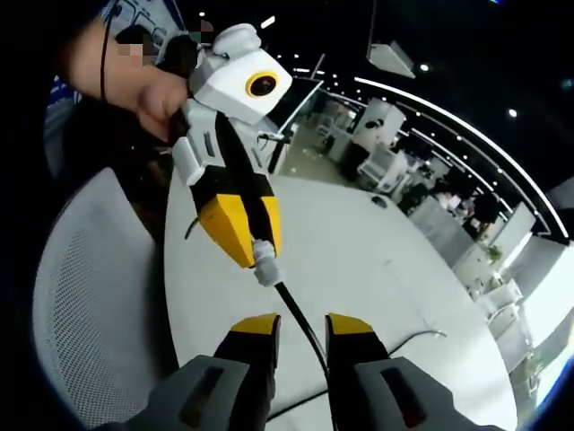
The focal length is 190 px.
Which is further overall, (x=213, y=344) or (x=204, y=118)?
(x=213, y=344)

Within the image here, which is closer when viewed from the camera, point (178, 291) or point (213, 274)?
point (178, 291)

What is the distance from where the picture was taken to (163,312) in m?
0.224

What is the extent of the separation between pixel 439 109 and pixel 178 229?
491.6 cm

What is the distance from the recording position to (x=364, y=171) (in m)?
2.701

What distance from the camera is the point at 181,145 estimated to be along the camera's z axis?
104 millimetres

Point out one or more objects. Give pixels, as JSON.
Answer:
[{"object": "white mesh-backed chair", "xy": [90, 297]}]

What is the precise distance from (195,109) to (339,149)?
13.684 ft

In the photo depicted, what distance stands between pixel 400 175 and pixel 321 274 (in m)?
3.120

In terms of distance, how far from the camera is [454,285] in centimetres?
66.6

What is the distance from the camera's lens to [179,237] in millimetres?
328

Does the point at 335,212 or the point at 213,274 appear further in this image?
the point at 335,212

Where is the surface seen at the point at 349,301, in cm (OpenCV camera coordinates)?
(11.8, 17.0, 38.2)

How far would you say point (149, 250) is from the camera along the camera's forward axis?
0.277 metres

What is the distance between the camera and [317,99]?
443.8 cm

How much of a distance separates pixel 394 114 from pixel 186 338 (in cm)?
539.7

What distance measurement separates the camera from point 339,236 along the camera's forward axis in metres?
0.559

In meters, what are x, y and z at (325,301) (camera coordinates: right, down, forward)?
(0.060, 0.157, 0.359)
